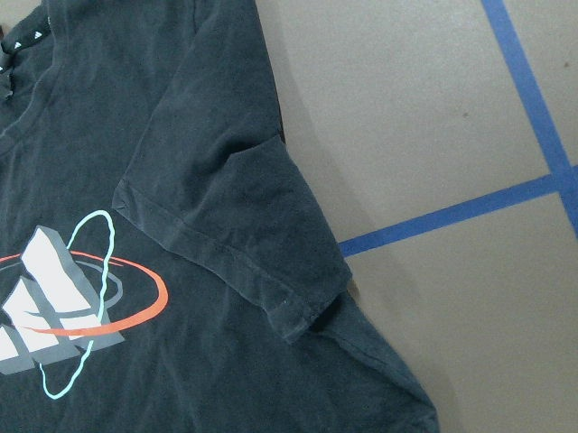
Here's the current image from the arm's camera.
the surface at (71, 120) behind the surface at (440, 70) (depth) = 9.9 centimetres.
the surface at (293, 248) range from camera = 24.7 centimetres.
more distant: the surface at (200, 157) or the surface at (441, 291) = The surface at (200, 157).
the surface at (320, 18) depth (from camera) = 27.3 centimetres.
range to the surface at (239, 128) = 27.0 centimetres.
